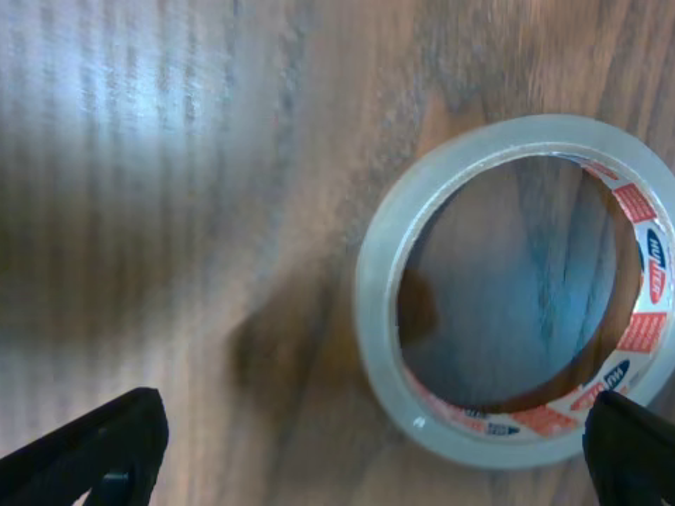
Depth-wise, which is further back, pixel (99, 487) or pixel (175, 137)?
pixel (175, 137)
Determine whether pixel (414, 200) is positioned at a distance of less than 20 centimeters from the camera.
yep
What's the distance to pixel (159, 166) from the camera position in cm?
11.1
